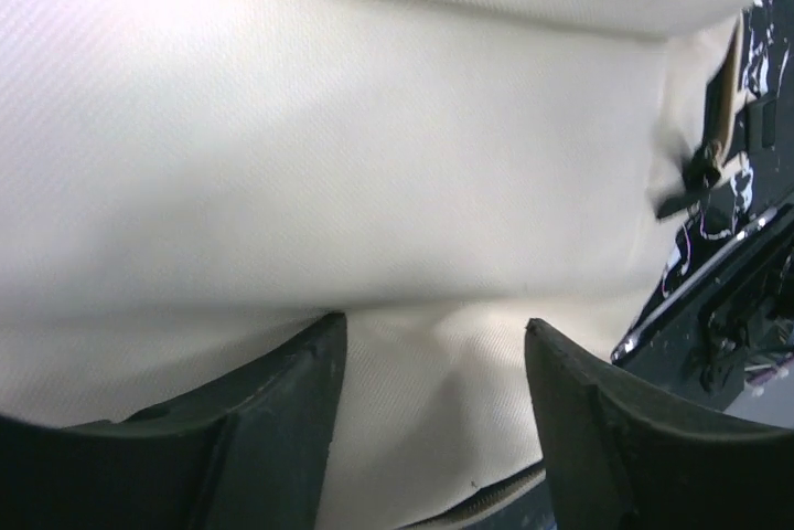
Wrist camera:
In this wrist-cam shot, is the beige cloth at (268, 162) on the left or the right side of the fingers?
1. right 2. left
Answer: 2.
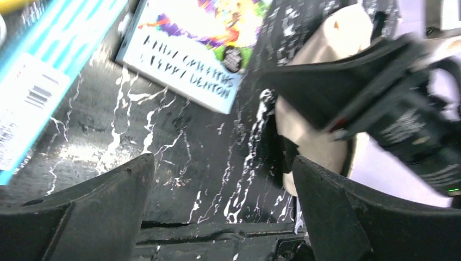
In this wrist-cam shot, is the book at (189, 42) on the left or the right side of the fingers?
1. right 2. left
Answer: 2.
